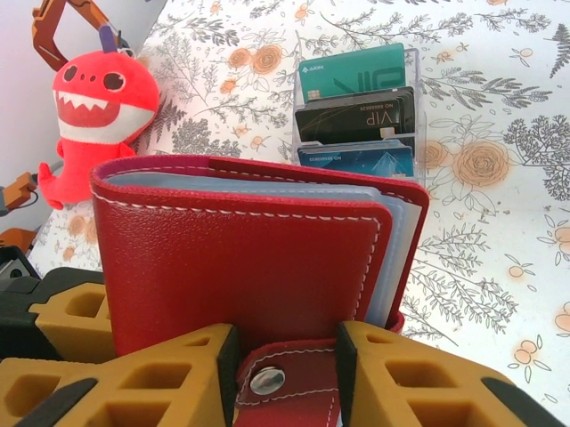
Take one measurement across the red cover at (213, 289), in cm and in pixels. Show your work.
True size ≈ 7.8 cm
Endpoints: (105, 276), (397, 312)
Size in pixels = √((397 - 105)² + (312 - 276)²) = 294 px
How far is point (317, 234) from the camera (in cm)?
7.4
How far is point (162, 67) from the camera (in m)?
0.488
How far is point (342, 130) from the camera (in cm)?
29.1
